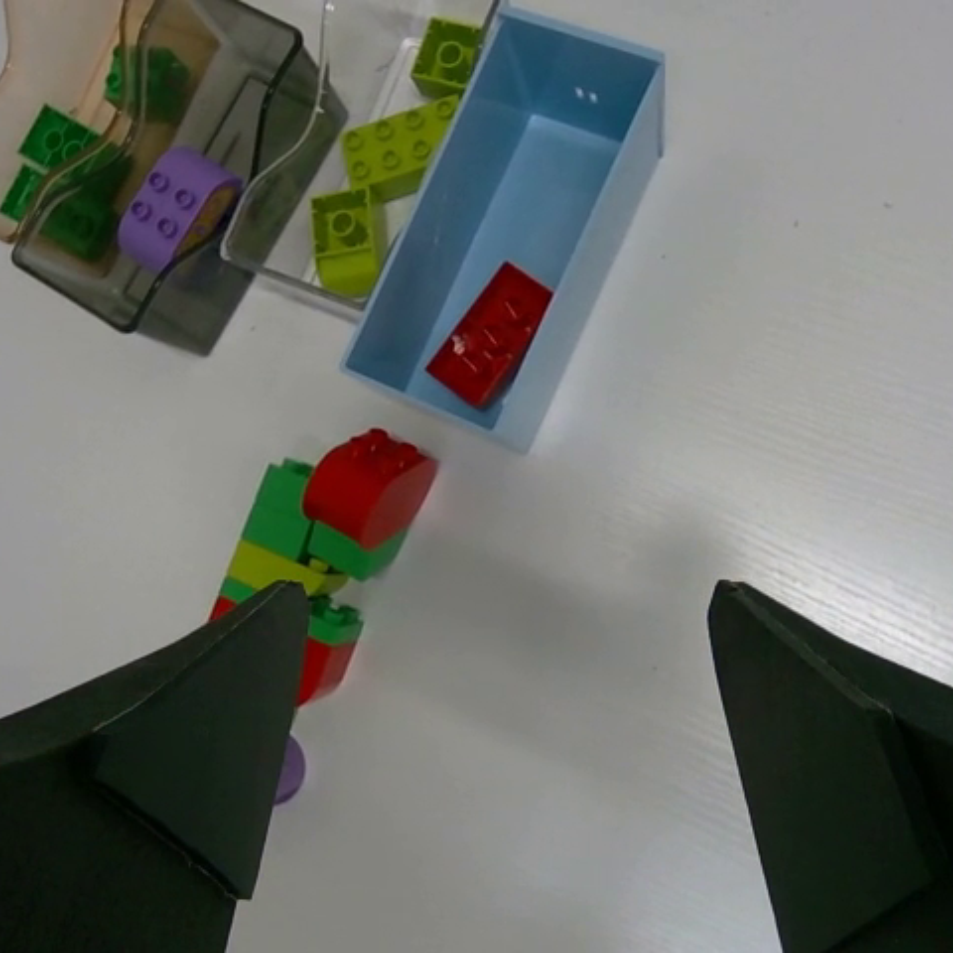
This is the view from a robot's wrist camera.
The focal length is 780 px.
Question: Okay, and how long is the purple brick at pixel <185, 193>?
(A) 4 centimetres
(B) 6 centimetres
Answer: B

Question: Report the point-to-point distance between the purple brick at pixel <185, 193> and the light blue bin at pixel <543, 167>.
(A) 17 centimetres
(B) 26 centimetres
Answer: A

